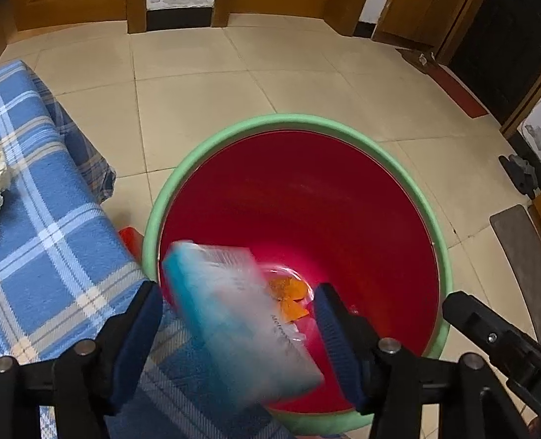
**Give me the range from the camera to the red mat located at (x=455, y=90). (in centimeters) Roughly is fine.**
181 centimeters

**Give me the range from the camera to the bin located at (x=419, y=201). (in centimeters) Roughly is fine.**
25 centimeters

**Give me the range from the camera to the tiled floor located at (x=226, y=80). (in centimeters) Roughly is fine.**
116 centimeters

**Give me the range from the camera to the table located at (x=14, y=258). (in centimeters) Roughly is fine.**
12 centimeters

**Give me the range from the camera to the point at (x=346, y=277). (in centimeters) Roughly is fine.**
38 centimeters

**Give me the range from the camera to the point at (x=130, y=385). (in centimeters) Roughly is fine.**
7 centimeters

**At what distance from the camera does the point at (x=433, y=35) appear in centimeters? Roughly is fine.**
193 centimeters

